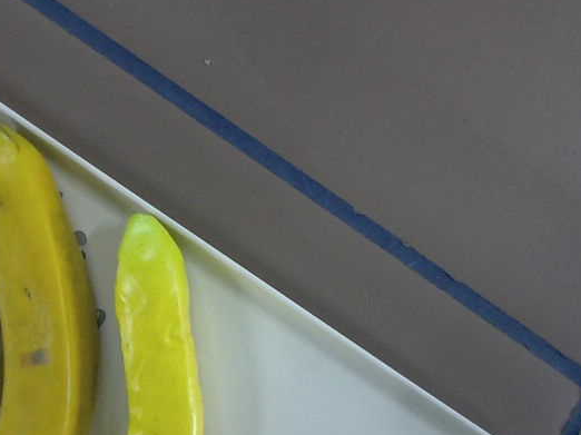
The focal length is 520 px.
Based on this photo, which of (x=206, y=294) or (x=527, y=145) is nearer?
(x=206, y=294)

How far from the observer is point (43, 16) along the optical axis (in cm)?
26.1

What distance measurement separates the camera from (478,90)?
0.288 m

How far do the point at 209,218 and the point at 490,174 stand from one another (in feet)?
0.506

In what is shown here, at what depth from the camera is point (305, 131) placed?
273mm

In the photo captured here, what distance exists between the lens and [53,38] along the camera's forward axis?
260 millimetres

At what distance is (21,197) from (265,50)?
13.9 centimetres

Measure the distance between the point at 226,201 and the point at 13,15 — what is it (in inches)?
5.53

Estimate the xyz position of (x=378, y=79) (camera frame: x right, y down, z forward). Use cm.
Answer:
(4.8, -7.5, 28.1)

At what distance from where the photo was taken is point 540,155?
0.949 feet

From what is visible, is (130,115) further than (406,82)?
No

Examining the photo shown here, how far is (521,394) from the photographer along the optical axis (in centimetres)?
27.6

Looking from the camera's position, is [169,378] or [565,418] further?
[565,418]

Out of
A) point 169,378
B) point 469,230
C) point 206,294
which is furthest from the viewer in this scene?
point 469,230

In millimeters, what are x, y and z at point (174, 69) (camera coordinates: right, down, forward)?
(-60, -76, 267)

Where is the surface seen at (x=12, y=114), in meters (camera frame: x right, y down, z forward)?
(-0.132, -0.049, 0.247)

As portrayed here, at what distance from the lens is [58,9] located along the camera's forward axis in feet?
0.859

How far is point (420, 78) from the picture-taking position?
0.284 metres

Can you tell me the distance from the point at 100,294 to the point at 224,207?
74 mm

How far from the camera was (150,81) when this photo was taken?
0.265m

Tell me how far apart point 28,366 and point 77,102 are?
0.127 m

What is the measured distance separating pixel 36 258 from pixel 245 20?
0.515ft

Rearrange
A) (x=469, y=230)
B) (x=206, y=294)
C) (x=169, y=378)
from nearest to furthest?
(x=169, y=378) < (x=206, y=294) < (x=469, y=230)
